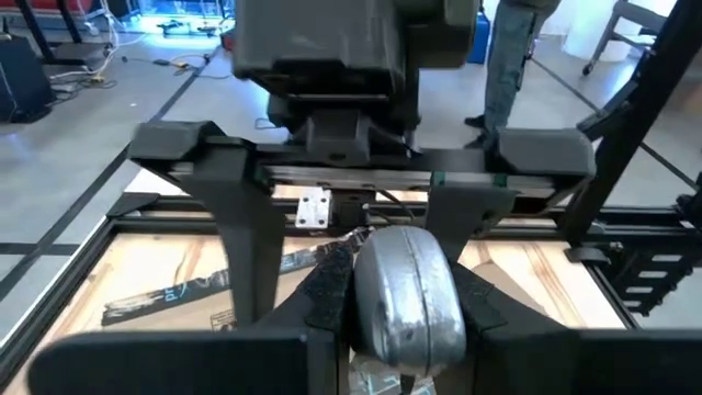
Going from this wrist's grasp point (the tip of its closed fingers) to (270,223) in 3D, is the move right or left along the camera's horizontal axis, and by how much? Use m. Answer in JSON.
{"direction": "left", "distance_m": 0.047}

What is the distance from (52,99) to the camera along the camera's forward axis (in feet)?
9.118

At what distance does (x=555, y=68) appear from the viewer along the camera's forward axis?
147.05 inches

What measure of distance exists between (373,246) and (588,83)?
164.77 inches

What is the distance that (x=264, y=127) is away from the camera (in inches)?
102.84

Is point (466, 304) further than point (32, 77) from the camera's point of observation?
No

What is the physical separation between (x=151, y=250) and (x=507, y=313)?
574 mm

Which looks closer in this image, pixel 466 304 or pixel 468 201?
pixel 466 304

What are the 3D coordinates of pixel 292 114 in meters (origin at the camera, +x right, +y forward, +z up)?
(-0.023, 0.135, 0.033)

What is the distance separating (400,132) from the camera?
0.139m

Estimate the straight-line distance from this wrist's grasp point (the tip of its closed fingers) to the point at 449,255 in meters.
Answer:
0.036

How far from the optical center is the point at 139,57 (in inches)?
146.22

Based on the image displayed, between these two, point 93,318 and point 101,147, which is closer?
point 93,318

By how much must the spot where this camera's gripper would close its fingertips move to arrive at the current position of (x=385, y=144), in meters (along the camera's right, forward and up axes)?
(0.002, 0.029, 0.041)

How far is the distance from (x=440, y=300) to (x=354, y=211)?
1.578ft

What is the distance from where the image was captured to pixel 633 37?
3357mm

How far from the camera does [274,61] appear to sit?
0.094 m

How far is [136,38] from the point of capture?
4050 millimetres

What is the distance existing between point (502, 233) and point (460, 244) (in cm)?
49.4

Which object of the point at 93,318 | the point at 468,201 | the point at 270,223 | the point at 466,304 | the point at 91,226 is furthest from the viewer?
the point at 91,226

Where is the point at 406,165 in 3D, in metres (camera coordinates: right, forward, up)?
(0.021, 0.143, 0.014)

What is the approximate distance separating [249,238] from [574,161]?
0.120 metres

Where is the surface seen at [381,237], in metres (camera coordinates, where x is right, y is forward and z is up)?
(0.006, 0.081, -0.008)

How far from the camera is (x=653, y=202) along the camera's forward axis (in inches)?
84.07

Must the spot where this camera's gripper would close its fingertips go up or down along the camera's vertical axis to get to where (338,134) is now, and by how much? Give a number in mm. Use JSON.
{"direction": "up", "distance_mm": 43}

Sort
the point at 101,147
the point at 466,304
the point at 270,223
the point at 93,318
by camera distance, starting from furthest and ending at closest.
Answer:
the point at 101,147, the point at 93,318, the point at 270,223, the point at 466,304

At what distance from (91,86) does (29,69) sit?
515 millimetres
